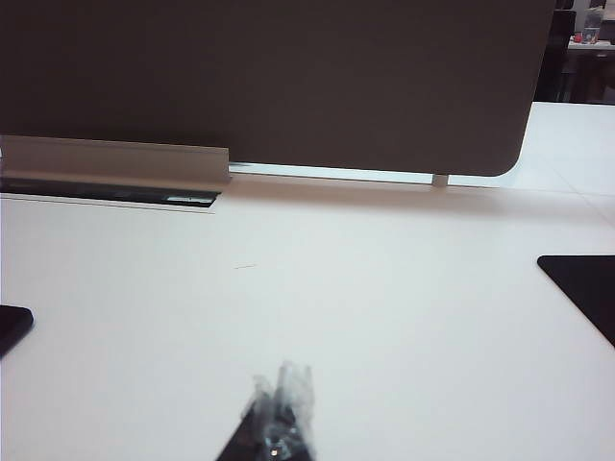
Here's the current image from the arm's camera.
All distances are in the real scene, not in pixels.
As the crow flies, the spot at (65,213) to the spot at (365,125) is 42.6 centimetres.
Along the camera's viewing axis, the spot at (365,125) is 64.4 centimetres out.
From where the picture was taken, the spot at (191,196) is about 63.2 centimetres away.
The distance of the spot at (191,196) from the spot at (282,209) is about 13.9 centimetres.
